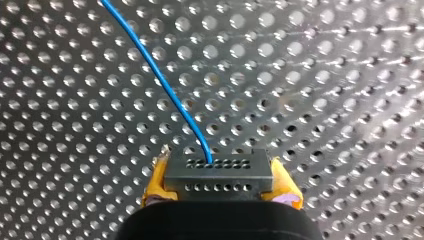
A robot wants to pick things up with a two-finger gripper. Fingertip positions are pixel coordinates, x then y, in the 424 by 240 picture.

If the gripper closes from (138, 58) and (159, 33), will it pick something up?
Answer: Yes

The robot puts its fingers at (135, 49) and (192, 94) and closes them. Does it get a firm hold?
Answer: No

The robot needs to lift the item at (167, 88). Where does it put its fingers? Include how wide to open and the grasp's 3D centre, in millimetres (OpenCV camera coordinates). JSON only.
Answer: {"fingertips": [[143, 74], [166, 42]], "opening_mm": 28, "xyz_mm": [-40, -47, 203]}

